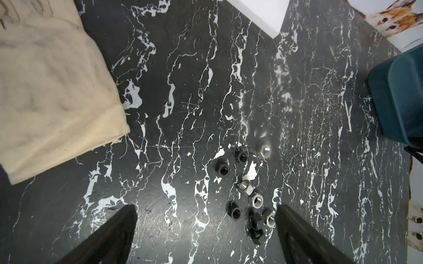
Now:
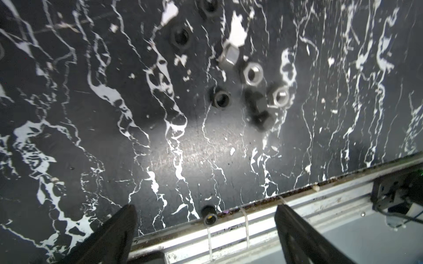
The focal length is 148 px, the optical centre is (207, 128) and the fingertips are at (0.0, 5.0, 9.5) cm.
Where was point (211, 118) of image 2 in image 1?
[224, 223]
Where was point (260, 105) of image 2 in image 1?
[259, 225]
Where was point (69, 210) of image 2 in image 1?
out of view
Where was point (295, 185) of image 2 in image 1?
out of view
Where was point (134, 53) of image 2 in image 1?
[193, 170]
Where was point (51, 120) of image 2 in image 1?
[125, 199]
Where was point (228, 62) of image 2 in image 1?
[247, 193]
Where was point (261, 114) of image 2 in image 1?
[258, 230]
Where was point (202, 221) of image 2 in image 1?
out of view
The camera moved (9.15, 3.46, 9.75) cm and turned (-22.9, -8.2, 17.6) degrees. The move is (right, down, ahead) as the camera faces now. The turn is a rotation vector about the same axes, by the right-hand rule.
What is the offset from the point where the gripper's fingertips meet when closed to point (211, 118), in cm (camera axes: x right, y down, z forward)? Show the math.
In image 1: (224, 223)
Lens distortion: small
With the camera's turn undone = (224, 223) rotated by (22.9, 8.2, -17.6) degrees = (259, 145)
Disparity in x = 259 - 211 = 48 px
Pixels from centre = 259 - 207 = 52 px
Depth = (focal length * move right - pixels from centre * move ahead) / disparity = (148 * 9.15 - 52 * 9.75) / 48 = (1354.2 - 507) / 48 = 847.2 / 48 = 17.7 cm
Right of the camera = (x - centre x) * depth / focal length = (211 - 207) * 17.7 / 148 = 0.5 cm
Down from the camera = (y - centre y) * depth / focal length = (118 - 128) * 17.7 / 148 = -1.2 cm
Offset = (right, down, depth) - fingertips = (0.5, -1.2, 17.7) - (0.0, 5.0, 9.5) = (0.5, -6.2, 8.2) cm
Would the fingertips close on that exact spot? no
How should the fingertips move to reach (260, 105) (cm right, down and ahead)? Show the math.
In image 1: (259, 225)
Lens distortion: small, but non-square pixels can throw off triangulation
Depth ≈ 16.9 cm
Right of the camera = (x - centre x) * depth / focal length = (260 - 207) * 16.9 / 148 = 6.1 cm
Down from the camera = (y - centre y) * depth / focal length = (105 - 128) * 16.9 / 148 = -2.6 cm
Offset = (right, down, depth) - fingertips = (6.1, -2.6, 16.9) - (0.0, 5.0, 9.5) = (6.1, -7.6, 7.4) cm
Would the fingertips close on that exact spot? no
